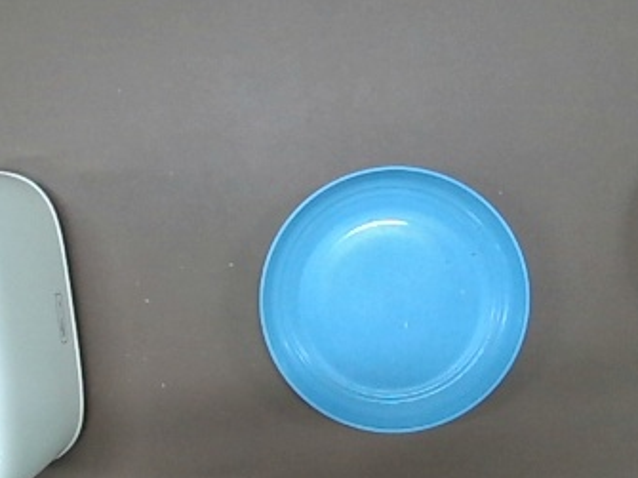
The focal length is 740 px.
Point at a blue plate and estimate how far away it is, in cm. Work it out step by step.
Pixel: (395, 280)
Endpoints: (261, 299), (528, 299)
Size in the image = 528 − 261 = 267 px
True size ≈ 19.5 cm
Distance = focal length × true size / size in the image = 740 × 19.5 / 267 = 54.0 cm
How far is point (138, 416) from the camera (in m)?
0.588
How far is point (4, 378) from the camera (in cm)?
43.9
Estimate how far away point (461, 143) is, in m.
0.553
